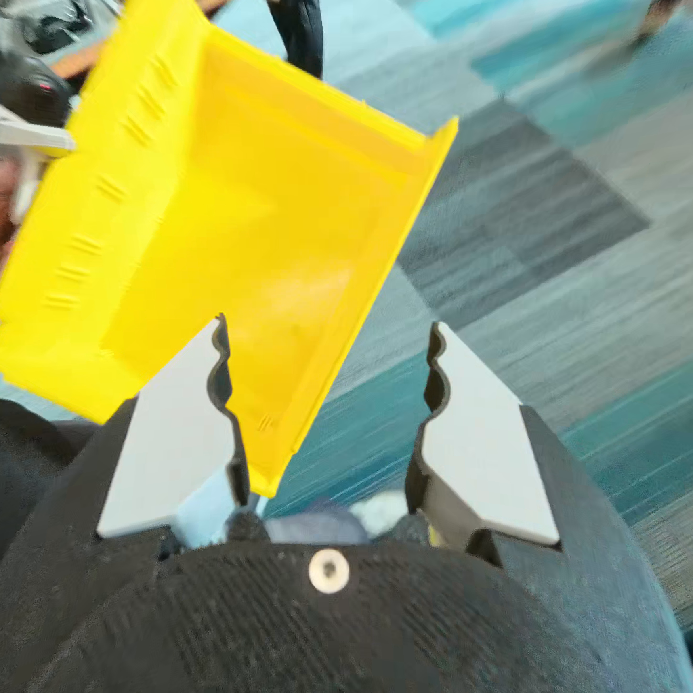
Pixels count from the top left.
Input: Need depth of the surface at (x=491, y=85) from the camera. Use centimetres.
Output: Its depth is about 164.9 cm.
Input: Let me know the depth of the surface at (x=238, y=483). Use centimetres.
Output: 7.2 cm, roughly.
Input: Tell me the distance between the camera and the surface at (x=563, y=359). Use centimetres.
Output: It's about 119.1 cm away.
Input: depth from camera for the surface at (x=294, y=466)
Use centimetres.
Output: 116.3 cm or so.
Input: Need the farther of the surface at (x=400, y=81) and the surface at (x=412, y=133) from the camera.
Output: The surface at (x=400, y=81), it's more distant.
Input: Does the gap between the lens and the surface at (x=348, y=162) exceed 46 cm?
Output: no
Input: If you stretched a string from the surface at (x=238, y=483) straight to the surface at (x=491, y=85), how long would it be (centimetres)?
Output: Best guess: 218.3 cm.
